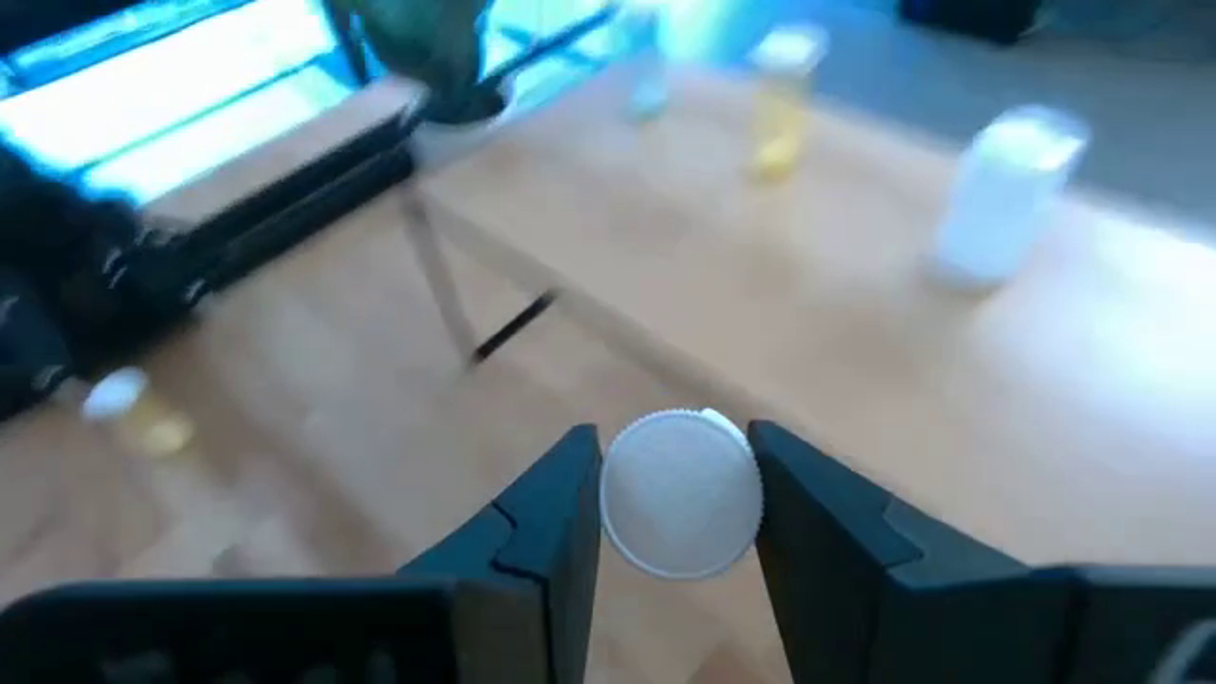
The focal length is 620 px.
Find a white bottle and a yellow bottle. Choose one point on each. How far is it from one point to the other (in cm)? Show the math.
White bottle: at (1023, 152), depth ≈ 21.7 cm
Yellow bottle: at (787, 56), depth ≈ 26.8 cm
Offset across the image ≈ 9.1 cm
Depth offset = 26.8 - 21.7 = 5.1 cm
Total distance = √(offset across the image² + depth offset²) = √(9.1² + 5.1²) = 10.4 cm
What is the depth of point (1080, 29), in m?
2.323
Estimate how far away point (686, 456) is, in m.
0.094
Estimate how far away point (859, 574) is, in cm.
6.3
